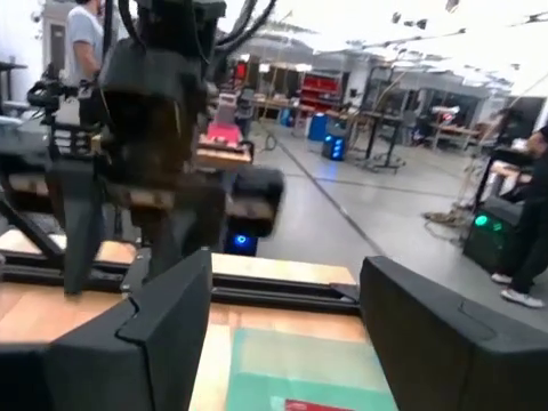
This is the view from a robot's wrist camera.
Could you work out the distance between pixel (477, 243) and the tray at (289, 365) in m?
roughly 3.33 m
Between pixel (443, 48) and pixel (329, 145), what's the distance in m?
About 2.09 m, straight-line.
How much farther from the viewer is pixel (329, 145) than the tray at (289, 365) in m?
That's about 5.63 m.
